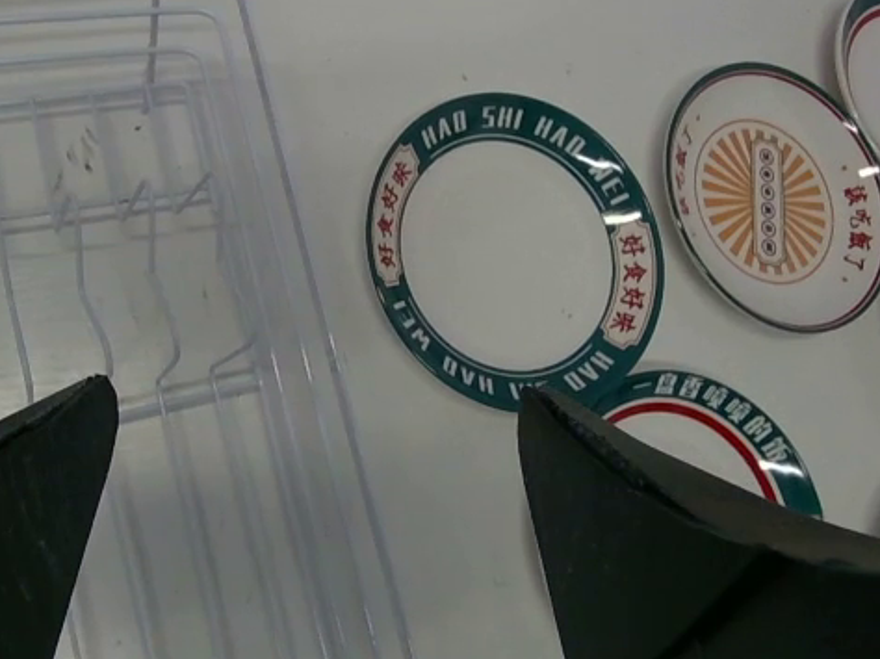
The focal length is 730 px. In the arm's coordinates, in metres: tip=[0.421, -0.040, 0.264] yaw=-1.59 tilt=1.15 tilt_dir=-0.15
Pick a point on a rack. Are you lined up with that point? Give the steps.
Rack: pixel (21, 193)
Spot straight below the gripper: (206, 457)
Gap right in the picture ≈ -0.107 m
Gap up in the picture ≈ 0.135 m
Picture right, in the arm's axes = (cos(yaw), sin(yaw)) = (cos(-1.59), sin(-1.59)) = (-0.019, -1.000)
Picture up, in the arm's axes = (-sin(yaw), cos(yaw)) = (1.000, -0.019)
Move = gap right × picture right + gap up × picture up = -0.107 × (-0.019, -1.000) + 0.135 × (1.000, -0.019) = (0.137, 0.104) m
Goal = tip + move = (0.421, -0.040) + (0.137, 0.104) = (0.558, 0.064) m
Length of the move = √(0.137² + 0.104²) = 0.172 m
Lined up (within 0.02 m)? 0.172 ≥ 0.02, so no
